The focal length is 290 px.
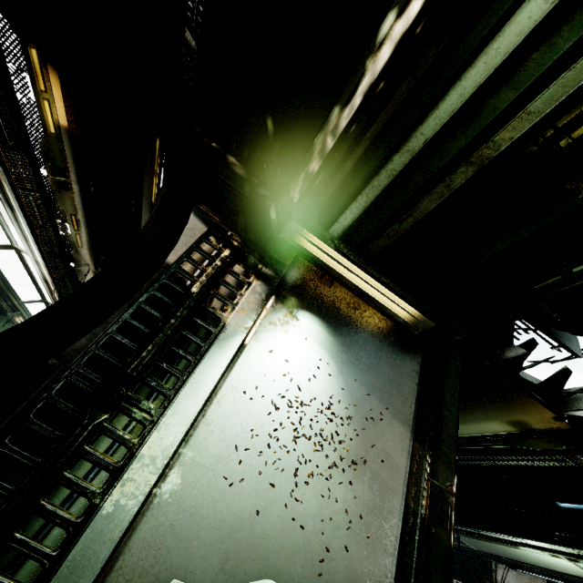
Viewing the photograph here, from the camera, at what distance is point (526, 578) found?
9.41 m

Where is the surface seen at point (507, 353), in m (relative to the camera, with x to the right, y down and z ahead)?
(2.59, 0.75, 3.49)

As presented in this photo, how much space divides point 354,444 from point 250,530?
884mm

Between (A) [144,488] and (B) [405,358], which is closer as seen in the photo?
(A) [144,488]

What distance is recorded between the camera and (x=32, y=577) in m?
1.24

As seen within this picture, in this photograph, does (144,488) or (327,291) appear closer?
(144,488)

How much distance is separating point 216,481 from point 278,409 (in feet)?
1.72

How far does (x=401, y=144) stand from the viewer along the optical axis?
1.82 meters

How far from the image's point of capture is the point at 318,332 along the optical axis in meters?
2.46

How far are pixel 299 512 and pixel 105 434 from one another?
1.22 metres

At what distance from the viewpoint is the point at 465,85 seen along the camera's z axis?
1516 mm

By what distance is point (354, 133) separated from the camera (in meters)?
2.06

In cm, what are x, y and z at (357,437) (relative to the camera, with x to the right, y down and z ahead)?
(49, 109, 218)

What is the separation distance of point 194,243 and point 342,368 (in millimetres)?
1574

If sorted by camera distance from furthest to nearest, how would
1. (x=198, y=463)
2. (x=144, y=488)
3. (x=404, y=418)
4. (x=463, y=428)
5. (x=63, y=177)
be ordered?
(x=63, y=177) → (x=463, y=428) → (x=404, y=418) → (x=198, y=463) → (x=144, y=488)

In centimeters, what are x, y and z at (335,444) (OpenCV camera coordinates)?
(32, 110, 208)

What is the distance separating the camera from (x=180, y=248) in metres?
2.23

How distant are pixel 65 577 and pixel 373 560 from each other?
5.50ft

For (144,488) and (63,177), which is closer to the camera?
(144,488)

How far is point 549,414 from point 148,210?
7.30m

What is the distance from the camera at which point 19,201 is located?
638cm

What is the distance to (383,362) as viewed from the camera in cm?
263

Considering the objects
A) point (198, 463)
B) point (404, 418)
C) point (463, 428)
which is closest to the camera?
point (198, 463)
